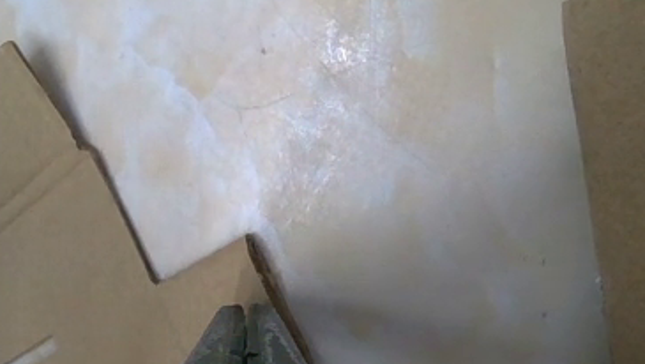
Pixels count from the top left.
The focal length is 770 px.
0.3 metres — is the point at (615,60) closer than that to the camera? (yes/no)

Yes

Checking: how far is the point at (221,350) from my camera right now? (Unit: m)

Depth: 0.115 metres.

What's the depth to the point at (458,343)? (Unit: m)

0.133 metres, roughly.

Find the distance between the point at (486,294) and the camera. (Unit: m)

Maybe 0.130 metres.

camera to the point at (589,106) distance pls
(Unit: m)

Roughly 0.117 metres from the viewpoint.

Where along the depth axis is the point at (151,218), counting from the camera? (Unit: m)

Approximately 0.167 metres.

